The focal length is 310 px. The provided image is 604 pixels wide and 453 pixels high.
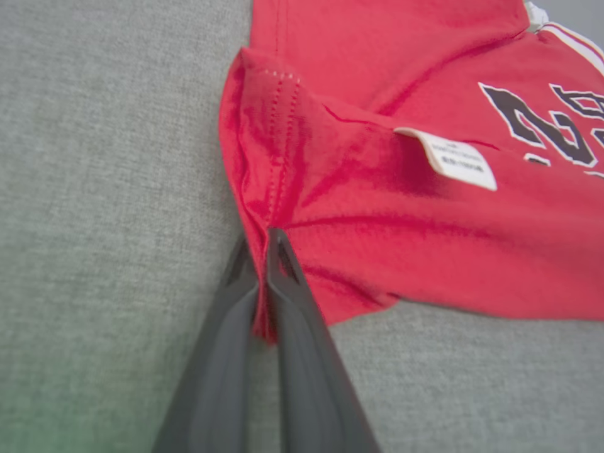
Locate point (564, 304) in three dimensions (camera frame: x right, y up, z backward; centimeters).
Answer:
(10.5, -3.1, -13.1)

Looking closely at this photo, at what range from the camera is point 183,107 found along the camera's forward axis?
10.5 cm

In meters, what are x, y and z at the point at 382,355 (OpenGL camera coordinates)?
(0.025, -0.040, -0.099)

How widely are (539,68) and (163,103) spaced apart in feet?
0.827

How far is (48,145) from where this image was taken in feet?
0.276

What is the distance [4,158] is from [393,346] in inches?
5.14

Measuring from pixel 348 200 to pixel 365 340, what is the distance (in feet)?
0.150

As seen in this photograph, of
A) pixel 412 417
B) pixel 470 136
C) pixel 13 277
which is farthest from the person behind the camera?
pixel 470 136

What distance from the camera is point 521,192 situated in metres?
0.139

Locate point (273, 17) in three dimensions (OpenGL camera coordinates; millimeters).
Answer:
(-13, 99, -141)

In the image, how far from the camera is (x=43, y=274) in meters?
0.073

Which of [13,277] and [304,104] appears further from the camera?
[304,104]

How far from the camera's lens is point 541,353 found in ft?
0.402

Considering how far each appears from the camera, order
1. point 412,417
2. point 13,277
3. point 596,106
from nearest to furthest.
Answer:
point 13,277, point 412,417, point 596,106

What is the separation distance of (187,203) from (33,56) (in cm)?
7.6

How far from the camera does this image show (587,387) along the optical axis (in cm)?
12.6

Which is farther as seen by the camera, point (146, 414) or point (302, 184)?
point (302, 184)

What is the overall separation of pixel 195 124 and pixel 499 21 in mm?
231

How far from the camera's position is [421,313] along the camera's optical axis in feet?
0.361

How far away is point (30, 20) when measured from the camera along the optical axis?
97mm

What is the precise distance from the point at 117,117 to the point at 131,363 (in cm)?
7.6

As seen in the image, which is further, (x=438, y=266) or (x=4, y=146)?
(x=438, y=266)

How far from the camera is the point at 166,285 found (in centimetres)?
8.3
